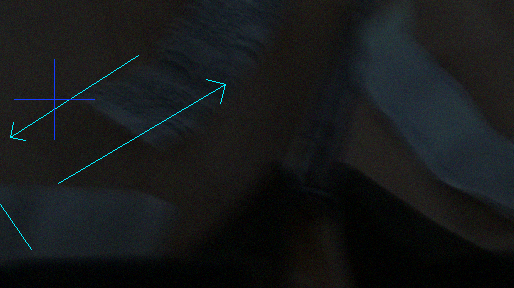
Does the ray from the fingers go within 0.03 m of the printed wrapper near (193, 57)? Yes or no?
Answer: no
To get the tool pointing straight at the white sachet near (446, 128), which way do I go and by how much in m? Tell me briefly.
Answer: Roughly 0.043 m to the right and 0.011 m up.
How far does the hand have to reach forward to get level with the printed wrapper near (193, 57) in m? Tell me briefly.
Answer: Roughly 0.020 m.
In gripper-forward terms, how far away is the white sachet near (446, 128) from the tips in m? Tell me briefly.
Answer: 0.013 m forward.
